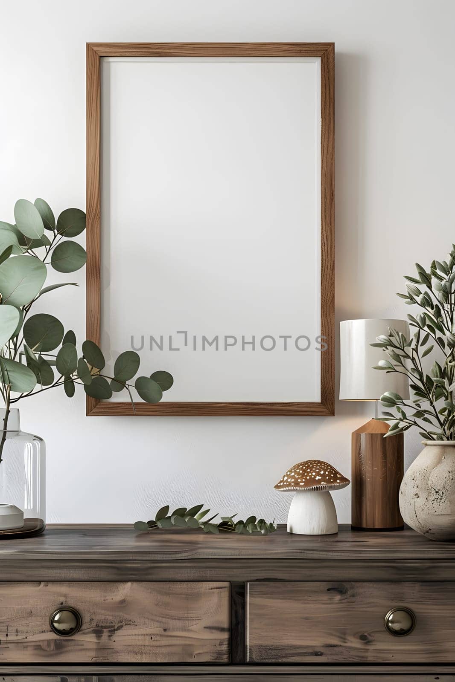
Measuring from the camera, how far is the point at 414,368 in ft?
4.43

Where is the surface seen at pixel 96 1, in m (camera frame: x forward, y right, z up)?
(1.58, -0.36, 0.93)

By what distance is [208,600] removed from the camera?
42.8 inches

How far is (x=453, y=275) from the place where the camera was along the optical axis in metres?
1.31

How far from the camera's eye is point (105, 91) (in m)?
1.55

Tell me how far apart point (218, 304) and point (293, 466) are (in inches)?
18.0

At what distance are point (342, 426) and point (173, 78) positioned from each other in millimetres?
1033

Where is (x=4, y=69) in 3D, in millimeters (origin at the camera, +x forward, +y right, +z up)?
(1575, -609, 740)

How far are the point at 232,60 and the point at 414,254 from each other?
2.34 feet

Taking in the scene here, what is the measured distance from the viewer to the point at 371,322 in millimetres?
1367

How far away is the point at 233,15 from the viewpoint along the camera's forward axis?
1567 millimetres

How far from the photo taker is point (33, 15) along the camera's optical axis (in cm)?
158

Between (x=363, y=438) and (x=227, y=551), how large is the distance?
44 centimetres

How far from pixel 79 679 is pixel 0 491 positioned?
0.44 meters

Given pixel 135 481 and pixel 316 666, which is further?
pixel 135 481

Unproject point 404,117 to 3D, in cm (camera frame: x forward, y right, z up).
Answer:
(157, 48, 60)

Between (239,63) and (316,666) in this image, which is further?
(239,63)

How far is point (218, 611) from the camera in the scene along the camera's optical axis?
1.09 m

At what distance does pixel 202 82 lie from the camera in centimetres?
154

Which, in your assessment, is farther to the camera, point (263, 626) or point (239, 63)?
point (239, 63)

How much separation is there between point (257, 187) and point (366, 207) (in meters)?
0.30
